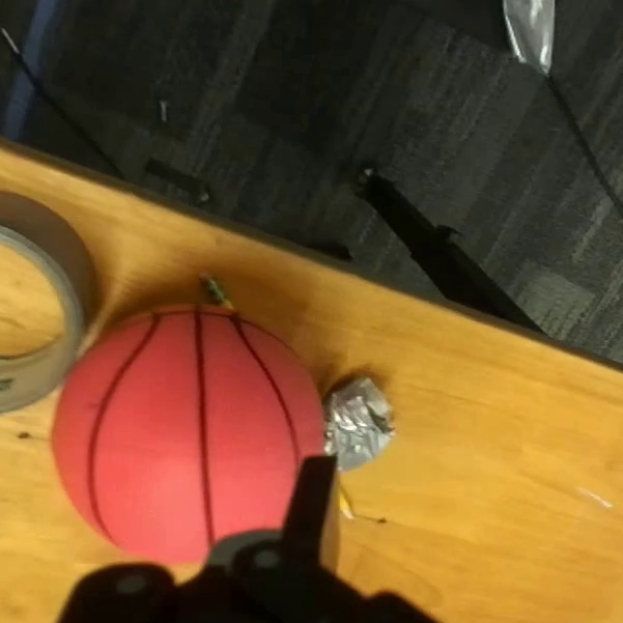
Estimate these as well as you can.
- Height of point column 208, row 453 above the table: 110 mm.
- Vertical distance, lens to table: 378 mm.
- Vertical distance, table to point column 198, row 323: 66 mm.
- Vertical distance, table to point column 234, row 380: 90 mm.
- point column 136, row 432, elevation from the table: 103 mm.
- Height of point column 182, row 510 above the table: 114 mm.
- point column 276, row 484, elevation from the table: 106 mm.
